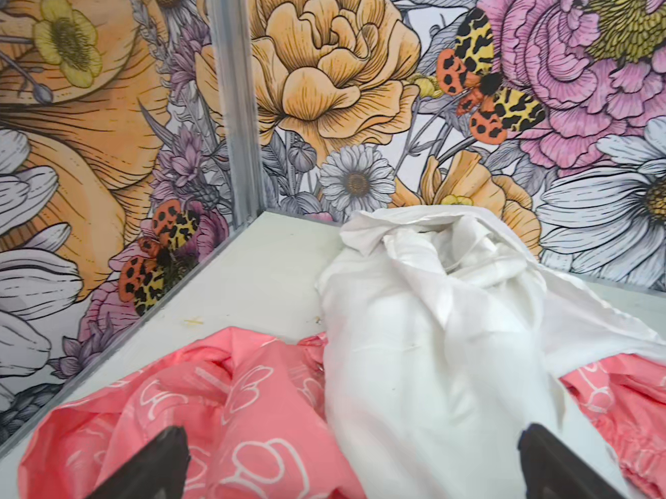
does the coral-pink cloth near (663,416) fall within 20 centimetres of gripper tips
Format: JSON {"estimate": false}
